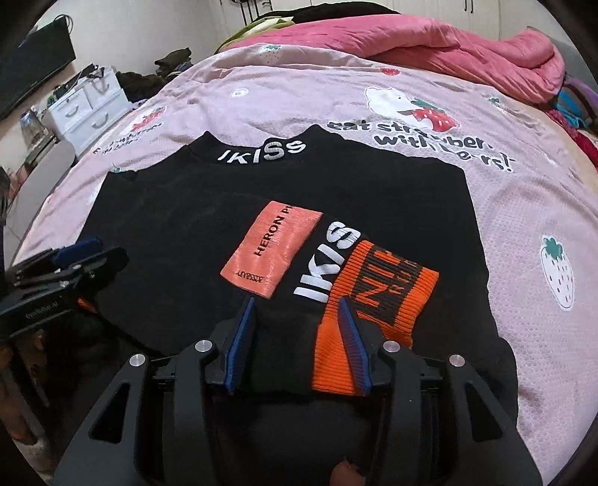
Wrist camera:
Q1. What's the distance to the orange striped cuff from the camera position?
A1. About 0.11 m from the camera.

